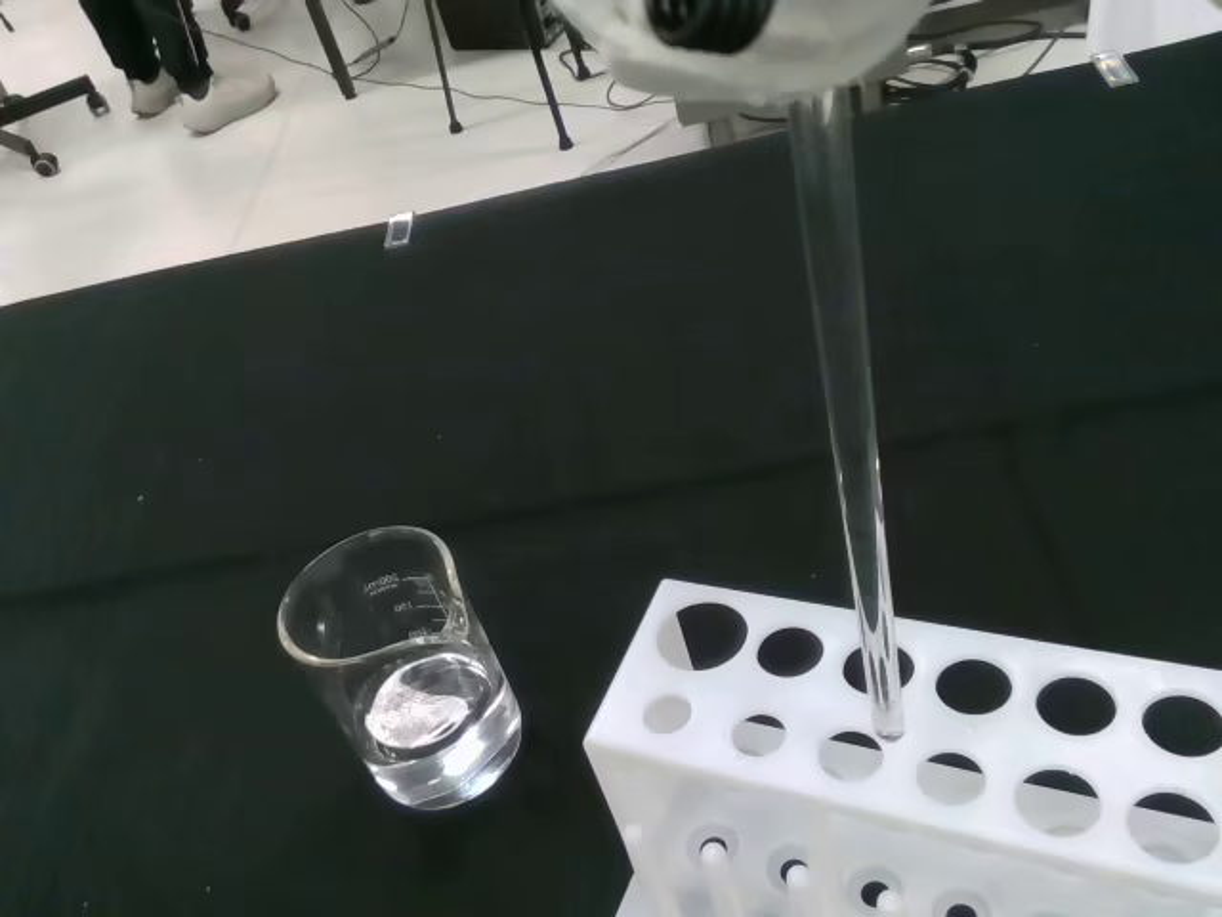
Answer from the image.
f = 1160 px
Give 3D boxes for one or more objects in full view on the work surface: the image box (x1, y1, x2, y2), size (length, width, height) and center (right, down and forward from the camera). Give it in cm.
1. glass beaker: [277, 527, 521, 810], [6.6, 6.5, 9.6], [-7.8, 8.5, 45.8] cm

